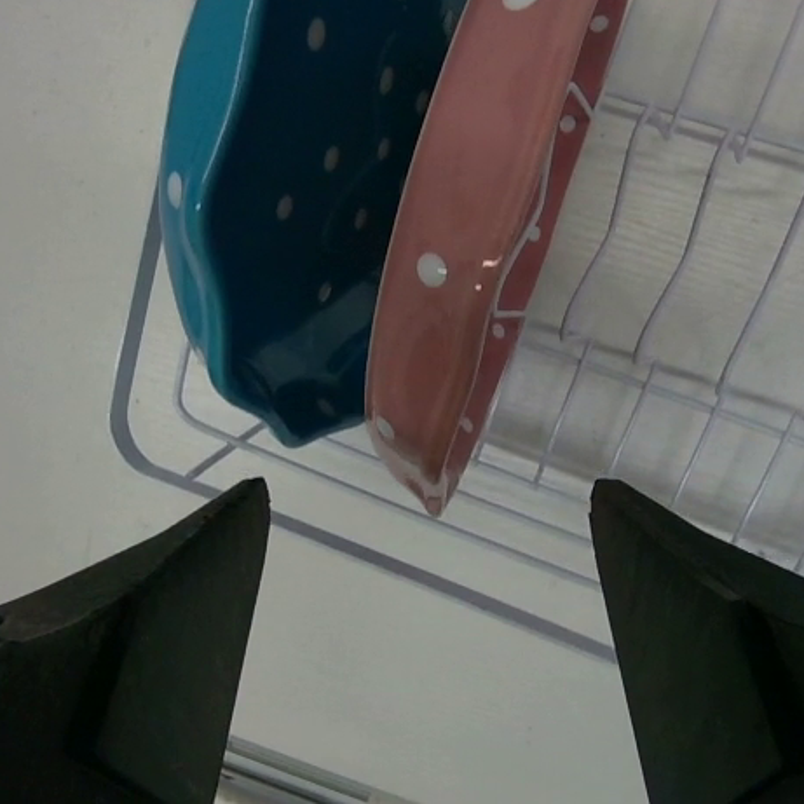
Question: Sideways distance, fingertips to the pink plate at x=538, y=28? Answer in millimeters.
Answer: right by 21

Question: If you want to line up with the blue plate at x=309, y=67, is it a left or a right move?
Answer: left

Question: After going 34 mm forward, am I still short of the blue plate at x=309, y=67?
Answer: Yes

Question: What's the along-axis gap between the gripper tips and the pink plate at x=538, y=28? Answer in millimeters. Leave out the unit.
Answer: 49

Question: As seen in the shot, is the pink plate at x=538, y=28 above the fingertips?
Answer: Yes

